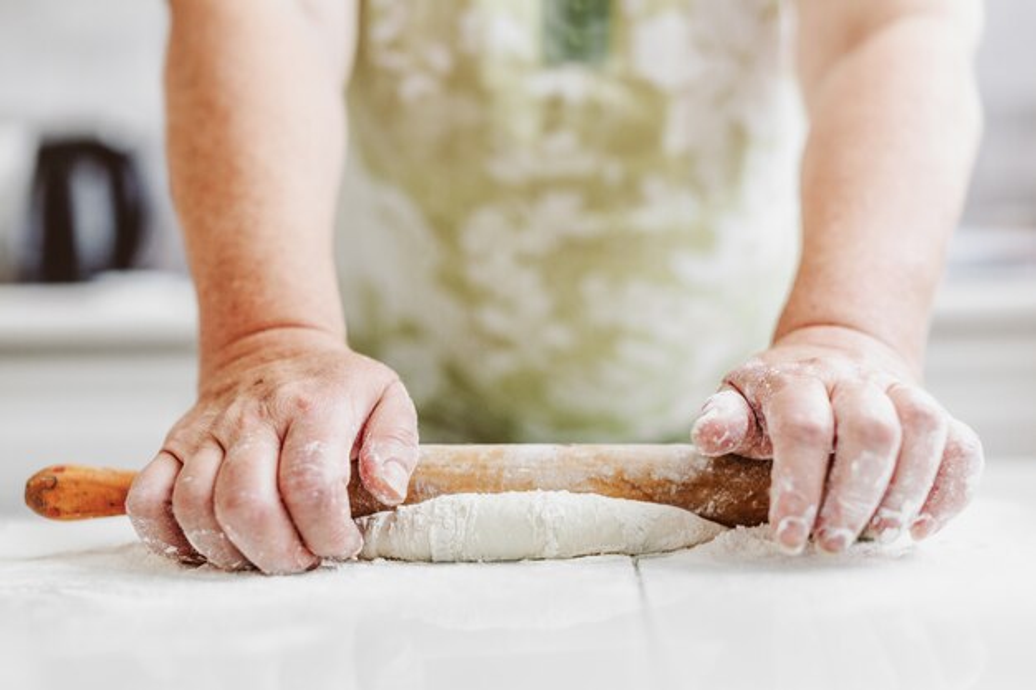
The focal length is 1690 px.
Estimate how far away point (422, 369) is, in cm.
95.2
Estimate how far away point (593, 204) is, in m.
0.921
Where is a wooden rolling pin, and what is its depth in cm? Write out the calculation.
Location: (489, 472)
Opposite edges: (25, 485), (767, 472)
Apparent size = √((767 - 25)² + (485 - 472)²) = 742 px
Real size ≈ 29.3 cm
Distance = focal length · real size / apparent size = 1690 · 29.3 / 742 = 66.7 cm
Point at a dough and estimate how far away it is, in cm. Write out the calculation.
Location: (530, 528)
Opposite edges: (361, 528), (719, 525)
Apparent size = √((719 - 361)² + (528 - 525)²) = 358 px
Real size ≈ 13.7 cm
Distance = focal length · real size / apparent size = 1690 · 13.7 / 358 = 64.7 cm
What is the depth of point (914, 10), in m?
0.819
